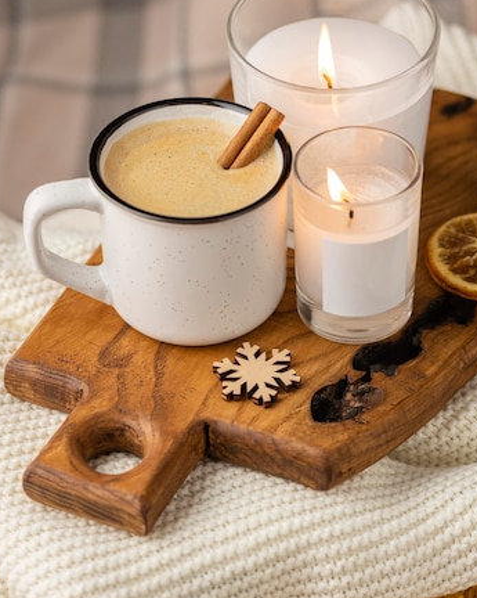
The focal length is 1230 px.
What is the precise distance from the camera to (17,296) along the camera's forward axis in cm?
85

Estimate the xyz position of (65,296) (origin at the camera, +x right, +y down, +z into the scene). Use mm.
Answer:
(-114, -1, 812)

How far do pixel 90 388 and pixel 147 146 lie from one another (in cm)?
15

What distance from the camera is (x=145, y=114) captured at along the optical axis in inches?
30.4

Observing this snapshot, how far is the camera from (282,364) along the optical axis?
2.46ft

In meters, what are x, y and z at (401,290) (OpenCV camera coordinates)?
(0.10, -0.01, 0.76)

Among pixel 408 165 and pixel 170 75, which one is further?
pixel 170 75

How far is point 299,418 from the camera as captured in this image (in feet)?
2.37

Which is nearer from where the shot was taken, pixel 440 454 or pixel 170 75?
pixel 440 454

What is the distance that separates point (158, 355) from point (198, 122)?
15 cm

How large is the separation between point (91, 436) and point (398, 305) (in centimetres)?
21

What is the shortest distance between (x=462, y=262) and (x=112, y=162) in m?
0.24

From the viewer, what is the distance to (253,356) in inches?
29.7

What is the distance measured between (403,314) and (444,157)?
210 millimetres

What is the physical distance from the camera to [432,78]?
0.83 metres

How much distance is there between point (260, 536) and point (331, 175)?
0.72ft

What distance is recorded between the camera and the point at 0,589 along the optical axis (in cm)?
71

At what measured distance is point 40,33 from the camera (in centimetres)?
151

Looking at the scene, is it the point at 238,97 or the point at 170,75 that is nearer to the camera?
the point at 238,97

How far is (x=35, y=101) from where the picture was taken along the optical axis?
1.49 metres

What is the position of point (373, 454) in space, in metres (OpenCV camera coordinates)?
(0.08, 0.09, 0.73)
